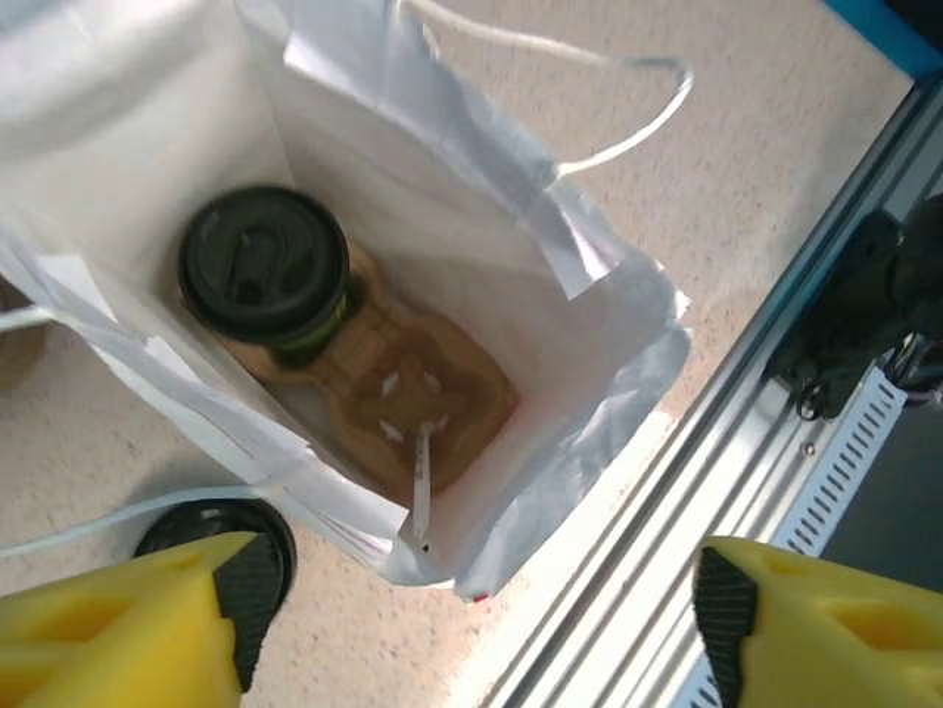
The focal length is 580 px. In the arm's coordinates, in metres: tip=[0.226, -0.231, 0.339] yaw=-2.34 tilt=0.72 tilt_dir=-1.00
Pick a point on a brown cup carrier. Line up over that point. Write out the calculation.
Brown cup carrier: at (420, 400)
Spot straight below the gripper: (393, 502)
Error right in the image ≈ 0.017 m
Error up in the image ≈ 0.072 m
Image right, in the arm's axes = (cos(yaw), sin(yaw)) = (cos(-2.34), sin(-2.34)) = (-0.696, -0.718)
Image up, in the arm's axes = (-sin(yaw), cos(yaw)) = (0.718, -0.696)
Move = error right × image right + error up × image up = 0.017 × (-0.696, -0.718) + 0.072 × (0.718, -0.696) = (0.040, -0.062) m
New position = tip + move = (0.226, -0.231) + (0.040, -0.062) = (0.266, -0.293) m
Distance to move = √(0.040² + (-0.062)²) = 0.074 m
Lined up already (within 0.02 m)? 0.074 ≥ 0.02, so no
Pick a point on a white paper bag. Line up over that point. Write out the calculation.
White paper bag: at (590, 266)
Spot straight below the gripper: (393, 502)
Error right in the image ≈ 0.053 m
Error up in the image ≈ 0.085 m
Image right, in the arm's axes = (cos(yaw), sin(yaw)) = (cos(-2.34), sin(-2.34)) = (-0.696, -0.718)
Image up, in the arm's axes = (-sin(yaw), cos(yaw)) = (0.718, -0.696)
Move = error right × image right + error up × image up = 0.053 × (-0.696, -0.718) + 0.085 × (0.718, -0.696) = (0.024, -0.097) m
New position = tip + move = (0.226, -0.231) + (0.024, -0.097) = (0.250, -0.328) m
Distance to move = √(0.024² + (-0.097)²) = 0.100 m
Lined up already (within 0.02 m)? 0.100 ≥ 0.02, so no
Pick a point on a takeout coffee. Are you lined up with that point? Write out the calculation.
Takeout coffee: at (267, 266)
Spot straight below the gripper: (393, 502)
Error right in the image ≈ -0.074 m
Error up in the image ≈ 0.121 m
Image right, in the arm's axes = (cos(yaw), sin(yaw)) = (cos(-2.34), sin(-2.34)) = (-0.696, -0.718)
Image up, in the arm's axes = (-sin(yaw), cos(yaw)) = (0.718, -0.696)
Move = error right × image right + error up × image up = -0.074 × (-0.696, -0.718) + 0.121 × (0.718, -0.696) = (0.138, -0.031) m
New position = tip + move = (0.226, -0.231) + (0.138, -0.031) = (0.364, -0.262) m
Distance to move = √(0.138² + (-0.031)²) = 0.141 m
Lined up (within 0.02 m)? 0.141 ≥ 0.02, so no
